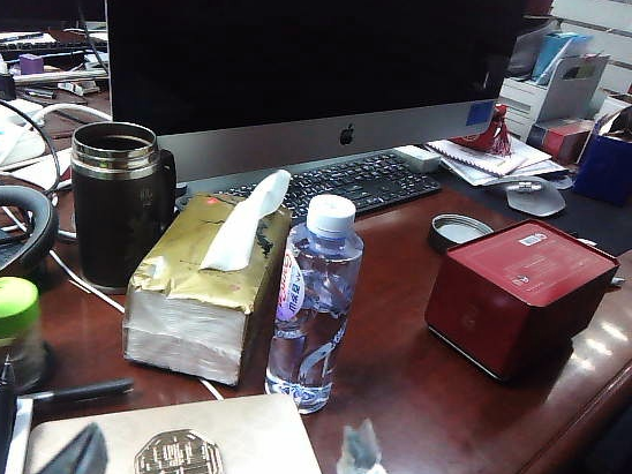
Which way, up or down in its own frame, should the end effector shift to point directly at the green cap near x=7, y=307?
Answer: down
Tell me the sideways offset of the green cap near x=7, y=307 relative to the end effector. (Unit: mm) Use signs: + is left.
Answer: 188
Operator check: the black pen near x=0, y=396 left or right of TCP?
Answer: left
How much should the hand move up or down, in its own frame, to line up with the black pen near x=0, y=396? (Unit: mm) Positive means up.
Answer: -130
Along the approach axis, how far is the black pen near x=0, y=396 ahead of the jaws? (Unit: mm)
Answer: 123
